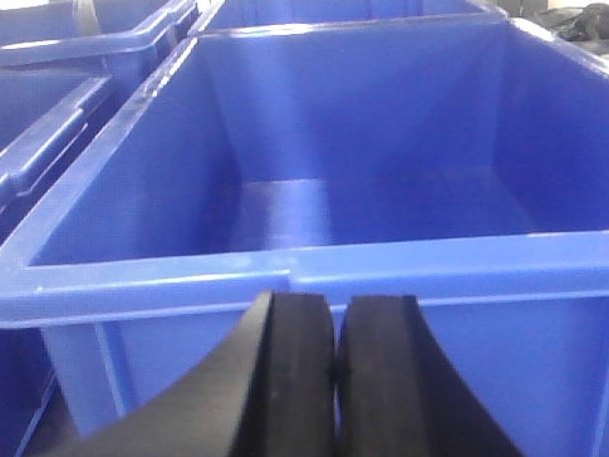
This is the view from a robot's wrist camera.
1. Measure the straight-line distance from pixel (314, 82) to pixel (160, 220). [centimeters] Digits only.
29.0
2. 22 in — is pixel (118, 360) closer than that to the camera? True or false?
true
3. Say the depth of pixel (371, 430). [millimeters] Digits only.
78
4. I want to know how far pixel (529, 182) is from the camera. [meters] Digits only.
0.578
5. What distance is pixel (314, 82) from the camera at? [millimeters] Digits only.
649
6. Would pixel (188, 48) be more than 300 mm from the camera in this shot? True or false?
true
